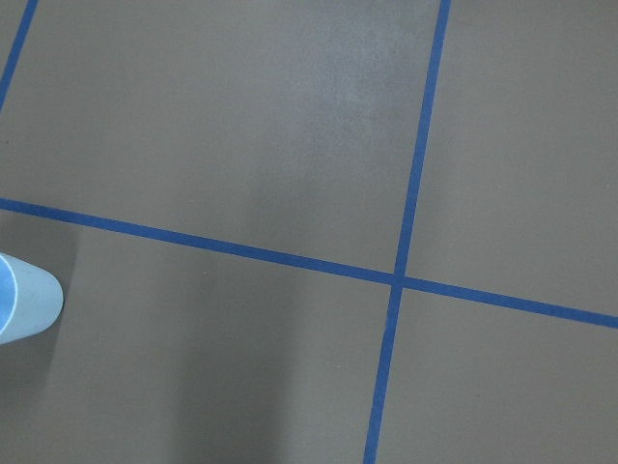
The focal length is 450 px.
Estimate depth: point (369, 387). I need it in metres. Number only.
0.384

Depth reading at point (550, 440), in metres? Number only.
0.379

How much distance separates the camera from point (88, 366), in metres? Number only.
0.386

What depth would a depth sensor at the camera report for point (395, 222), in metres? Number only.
0.406

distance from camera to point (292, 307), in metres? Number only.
0.394

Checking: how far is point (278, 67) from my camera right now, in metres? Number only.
0.428

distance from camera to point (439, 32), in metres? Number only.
0.434

